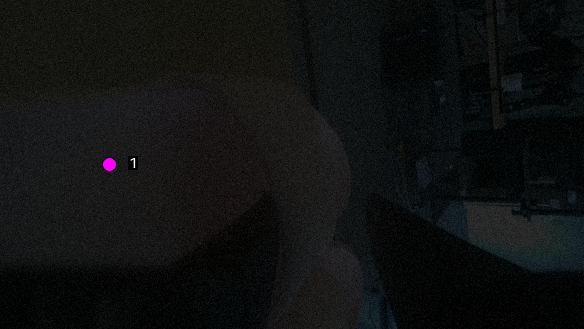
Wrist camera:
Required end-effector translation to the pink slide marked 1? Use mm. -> left by 84, up by 12, forward by 17
